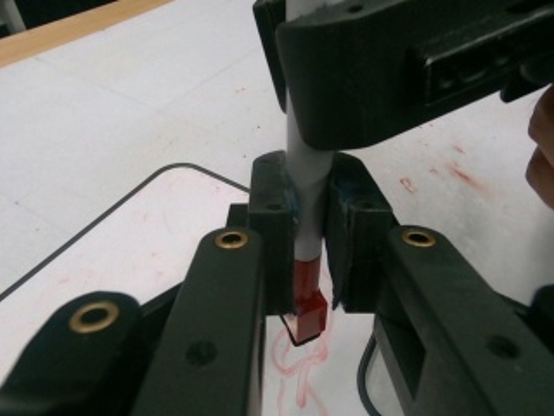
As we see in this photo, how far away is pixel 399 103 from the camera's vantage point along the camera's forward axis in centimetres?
6.5

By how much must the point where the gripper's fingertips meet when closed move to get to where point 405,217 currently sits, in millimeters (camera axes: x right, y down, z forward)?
(74, 10, 126)

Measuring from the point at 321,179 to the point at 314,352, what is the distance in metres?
0.10

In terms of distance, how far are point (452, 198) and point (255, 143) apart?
143 millimetres

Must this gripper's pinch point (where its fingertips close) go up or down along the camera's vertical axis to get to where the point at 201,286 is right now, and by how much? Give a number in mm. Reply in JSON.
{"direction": "down", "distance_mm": 18}

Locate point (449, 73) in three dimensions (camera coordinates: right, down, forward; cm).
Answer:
(2.8, -2.2, 6.0)

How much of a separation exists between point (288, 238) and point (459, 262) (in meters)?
0.03

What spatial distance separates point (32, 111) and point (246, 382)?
318 millimetres

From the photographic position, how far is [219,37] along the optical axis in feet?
1.33

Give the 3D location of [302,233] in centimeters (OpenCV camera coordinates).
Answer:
(0.7, 0.7, 10.1)

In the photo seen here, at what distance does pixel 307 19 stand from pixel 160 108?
266mm

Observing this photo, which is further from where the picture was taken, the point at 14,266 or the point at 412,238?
the point at 14,266

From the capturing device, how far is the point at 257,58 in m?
0.37

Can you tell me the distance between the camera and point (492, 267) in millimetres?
210

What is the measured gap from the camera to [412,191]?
250 mm

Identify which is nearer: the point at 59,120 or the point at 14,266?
the point at 14,266

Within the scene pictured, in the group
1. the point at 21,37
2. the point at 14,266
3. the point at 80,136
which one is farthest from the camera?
the point at 21,37

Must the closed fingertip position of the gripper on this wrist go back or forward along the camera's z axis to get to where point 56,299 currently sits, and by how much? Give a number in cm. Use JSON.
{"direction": "forward", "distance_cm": 7.1}

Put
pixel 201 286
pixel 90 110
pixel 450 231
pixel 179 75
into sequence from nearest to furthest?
1. pixel 201 286
2. pixel 450 231
3. pixel 90 110
4. pixel 179 75

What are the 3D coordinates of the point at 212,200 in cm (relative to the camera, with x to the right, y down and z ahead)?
(-3.9, -0.5, 23.0)

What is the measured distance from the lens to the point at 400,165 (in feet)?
0.88

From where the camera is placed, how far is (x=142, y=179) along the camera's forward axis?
0.799ft

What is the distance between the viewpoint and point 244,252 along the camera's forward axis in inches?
2.80

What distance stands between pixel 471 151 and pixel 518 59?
0.25 m

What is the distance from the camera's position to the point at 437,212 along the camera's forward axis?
23.9 cm

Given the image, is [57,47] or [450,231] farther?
[57,47]

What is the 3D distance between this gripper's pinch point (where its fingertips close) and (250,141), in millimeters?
178
